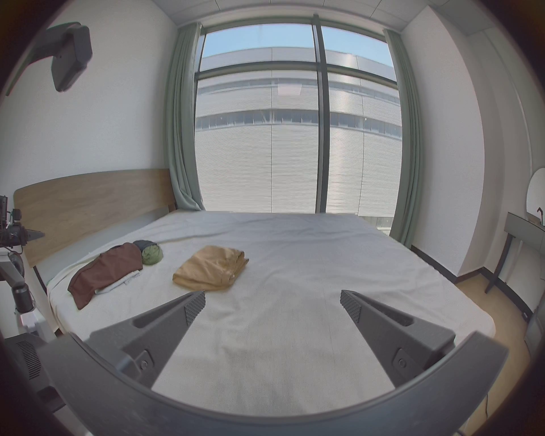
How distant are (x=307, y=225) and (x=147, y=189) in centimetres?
143.2

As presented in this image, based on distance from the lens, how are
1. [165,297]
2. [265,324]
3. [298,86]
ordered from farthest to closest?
[298,86] > [165,297] > [265,324]

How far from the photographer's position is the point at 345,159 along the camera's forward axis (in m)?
1.36

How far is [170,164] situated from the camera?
1.28 m

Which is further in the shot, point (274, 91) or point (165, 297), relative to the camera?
point (274, 91)

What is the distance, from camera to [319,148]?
138.1cm

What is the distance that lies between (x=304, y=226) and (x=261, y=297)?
720mm

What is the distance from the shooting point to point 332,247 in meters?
0.74

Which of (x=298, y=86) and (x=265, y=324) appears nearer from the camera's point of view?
(x=265, y=324)

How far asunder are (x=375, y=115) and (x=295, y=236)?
162.9 centimetres

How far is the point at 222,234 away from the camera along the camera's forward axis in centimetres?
90.6

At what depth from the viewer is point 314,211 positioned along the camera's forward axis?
5.220 ft

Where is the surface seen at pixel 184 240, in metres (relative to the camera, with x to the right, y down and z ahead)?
(-0.523, 0.132, 0.794)

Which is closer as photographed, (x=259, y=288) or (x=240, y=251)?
(x=259, y=288)

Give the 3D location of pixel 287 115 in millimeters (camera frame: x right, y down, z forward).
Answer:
(165, -1063, 1337)

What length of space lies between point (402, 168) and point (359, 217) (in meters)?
0.77

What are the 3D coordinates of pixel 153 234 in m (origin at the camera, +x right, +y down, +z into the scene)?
(-0.826, 0.108, 0.848)

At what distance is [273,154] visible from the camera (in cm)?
143.9

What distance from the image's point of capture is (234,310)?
14.80 inches

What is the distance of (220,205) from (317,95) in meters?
1.61

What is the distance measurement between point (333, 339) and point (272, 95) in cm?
188.1

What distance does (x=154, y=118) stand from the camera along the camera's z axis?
1.07m

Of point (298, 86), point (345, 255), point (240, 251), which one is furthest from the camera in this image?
point (298, 86)
